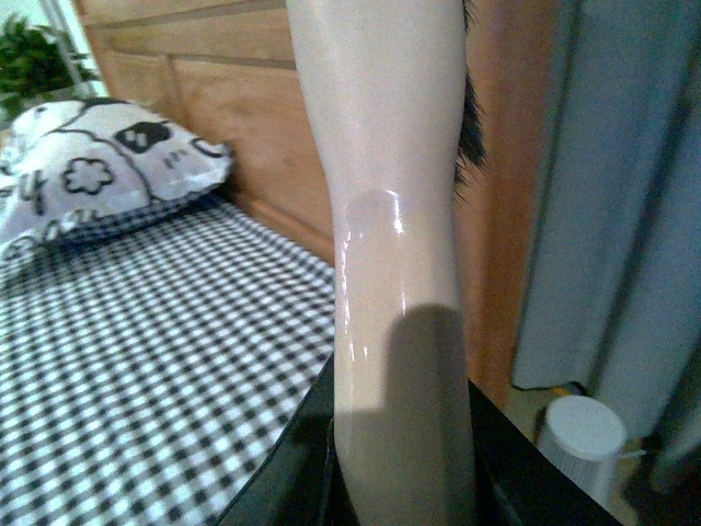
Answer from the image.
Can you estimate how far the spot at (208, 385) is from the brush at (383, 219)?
Straight line: 41.4 centimetres.
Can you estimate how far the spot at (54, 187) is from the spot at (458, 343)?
Straight line: 78.4 centimetres.
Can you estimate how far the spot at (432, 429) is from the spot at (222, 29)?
Straight line: 69.6 centimetres.
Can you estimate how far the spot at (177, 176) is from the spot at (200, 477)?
Straight line: 56.7 centimetres.
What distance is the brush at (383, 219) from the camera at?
Approximately 7.8 centimetres.
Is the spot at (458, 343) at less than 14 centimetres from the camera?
Yes.
